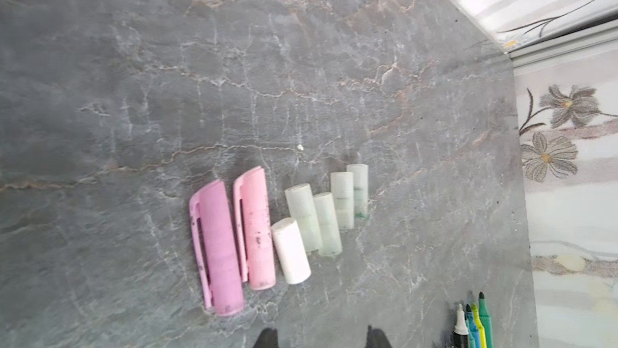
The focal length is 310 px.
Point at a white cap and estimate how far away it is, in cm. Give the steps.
Location: (285, 230)
Endpoints: (281, 220), (299, 283)
Apparent size = √((299 - 281)² + (283 - 220)²) = 66 px
True size ≈ 3.4 cm
Distance from the camera = focal length · true size / apparent size = 310 · 3.4 / 66 = 16.0 cm
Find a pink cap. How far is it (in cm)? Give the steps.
Location: (208, 203)
Endpoints: (195, 252), (234, 245)
Apparent size = √((234 - 195)² + (252 - 245)²) = 40 px
True size ≈ 1.8 cm
Distance from the camera = focal length · true size / apparent size = 310 · 1.8 / 40 = 13.9 cm
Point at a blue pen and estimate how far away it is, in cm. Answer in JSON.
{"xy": [470, 321], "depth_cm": 34.6}
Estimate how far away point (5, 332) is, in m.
0.100
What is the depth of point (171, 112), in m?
0.143
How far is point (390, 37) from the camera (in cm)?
29.0
